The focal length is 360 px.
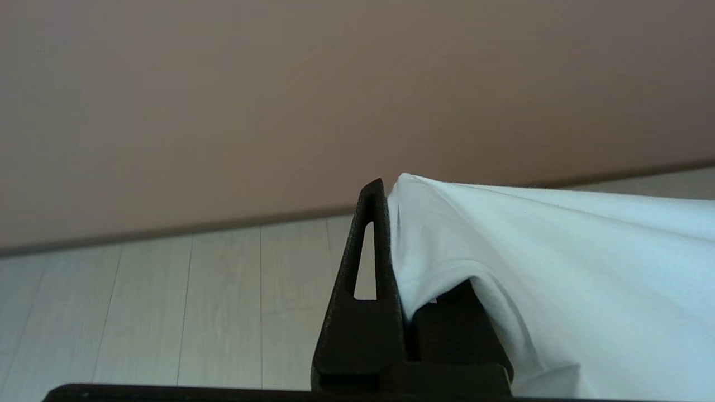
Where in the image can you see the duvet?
(531,252)

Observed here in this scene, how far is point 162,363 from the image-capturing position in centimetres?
79.9

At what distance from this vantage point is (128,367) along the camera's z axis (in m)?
0.801
